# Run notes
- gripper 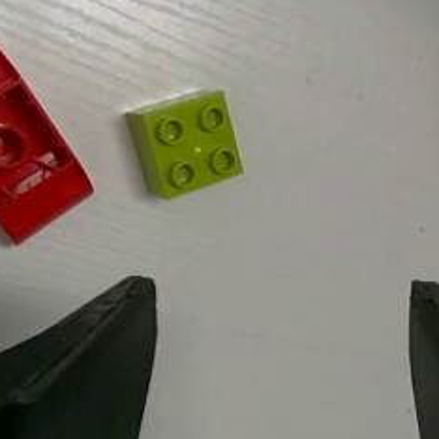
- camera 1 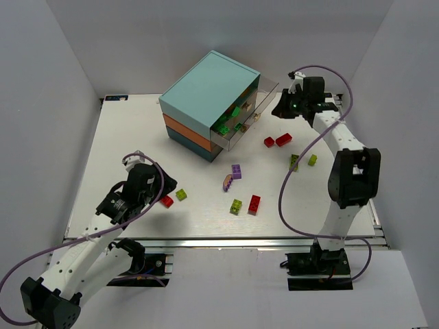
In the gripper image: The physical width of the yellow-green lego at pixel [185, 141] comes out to 1.4 inches.
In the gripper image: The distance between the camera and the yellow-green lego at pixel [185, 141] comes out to 10.3 inches.
